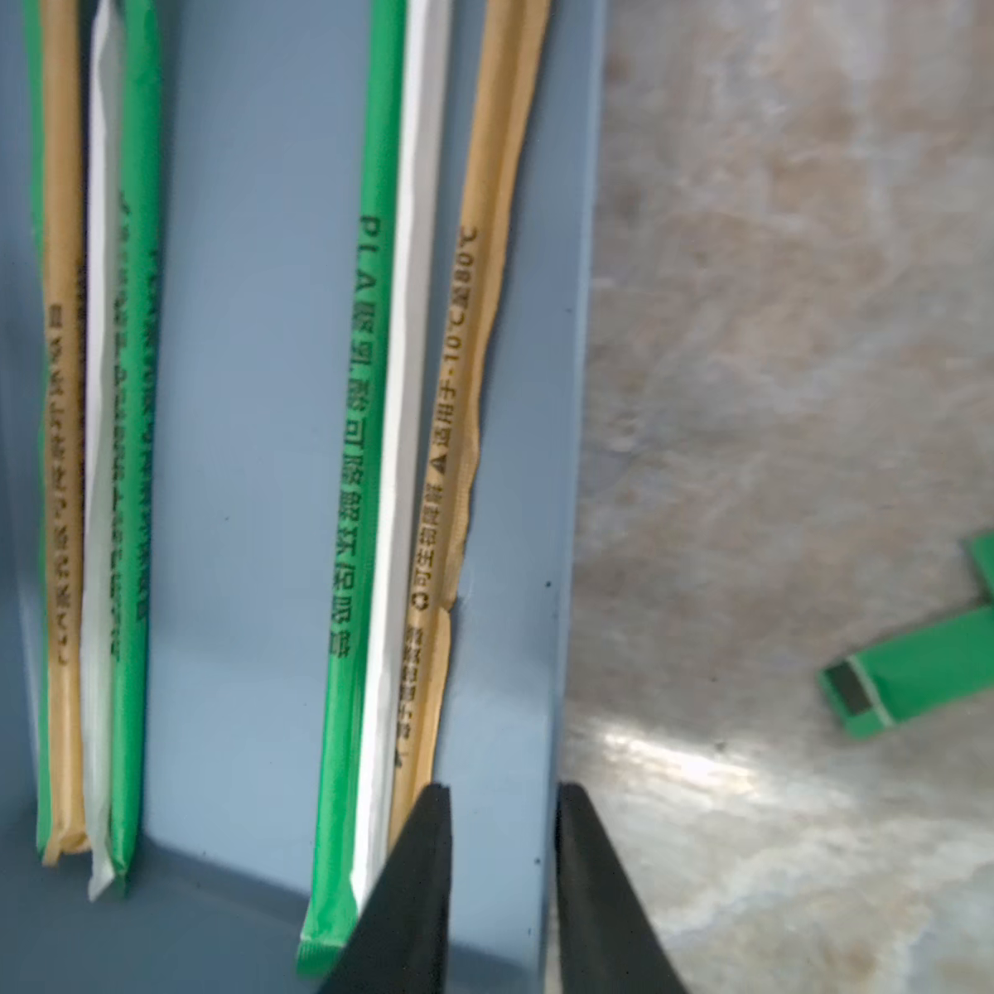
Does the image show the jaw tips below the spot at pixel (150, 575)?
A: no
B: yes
B
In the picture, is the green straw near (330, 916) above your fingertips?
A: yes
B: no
B
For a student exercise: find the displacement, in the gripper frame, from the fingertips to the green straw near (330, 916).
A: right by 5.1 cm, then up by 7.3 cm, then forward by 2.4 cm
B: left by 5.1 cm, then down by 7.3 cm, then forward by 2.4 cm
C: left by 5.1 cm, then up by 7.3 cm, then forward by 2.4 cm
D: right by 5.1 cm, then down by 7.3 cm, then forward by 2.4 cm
B
